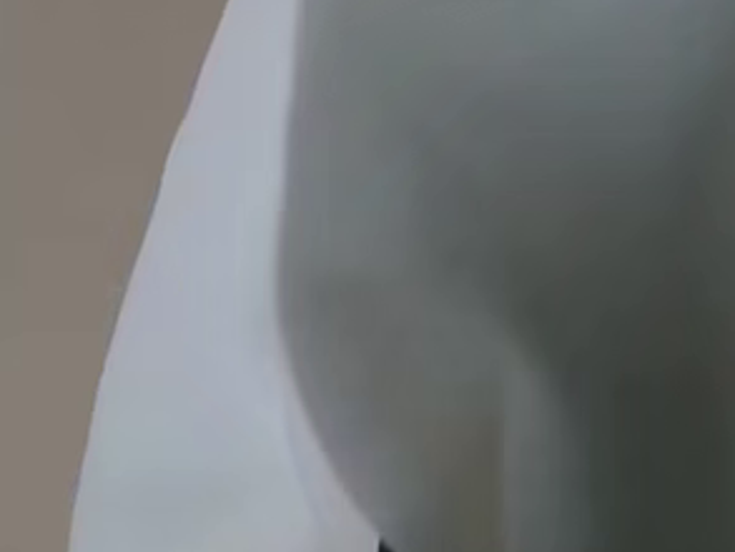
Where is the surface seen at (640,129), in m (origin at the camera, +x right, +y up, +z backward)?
(0.019, 0.010, -0.065)

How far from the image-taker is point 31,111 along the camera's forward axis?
11.59 inches

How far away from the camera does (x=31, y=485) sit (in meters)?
0.25

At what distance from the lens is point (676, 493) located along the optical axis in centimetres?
6.5

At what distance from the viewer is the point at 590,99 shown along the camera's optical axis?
66 millimetres

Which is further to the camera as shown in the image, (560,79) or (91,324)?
(91,324)

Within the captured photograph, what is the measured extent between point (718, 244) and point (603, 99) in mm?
13

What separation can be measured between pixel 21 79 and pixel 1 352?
8.5 cm

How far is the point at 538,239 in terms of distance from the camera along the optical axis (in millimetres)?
67

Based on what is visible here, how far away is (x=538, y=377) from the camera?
67 millimetres

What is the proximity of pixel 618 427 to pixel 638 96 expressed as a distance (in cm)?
2.2

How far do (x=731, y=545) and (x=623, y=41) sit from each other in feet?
0.12

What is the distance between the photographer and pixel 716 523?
2.59 inches

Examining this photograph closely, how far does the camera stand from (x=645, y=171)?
0.214 feet

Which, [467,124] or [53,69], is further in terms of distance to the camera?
[53,69]

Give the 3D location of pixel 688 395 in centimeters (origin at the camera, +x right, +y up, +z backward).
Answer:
(2.2, -0.8, -6.6)

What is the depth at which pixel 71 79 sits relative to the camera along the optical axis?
0.29 m

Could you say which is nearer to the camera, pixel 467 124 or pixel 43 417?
pixel 467 124

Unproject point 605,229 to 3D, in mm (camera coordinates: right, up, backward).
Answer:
(16, 3, -65)
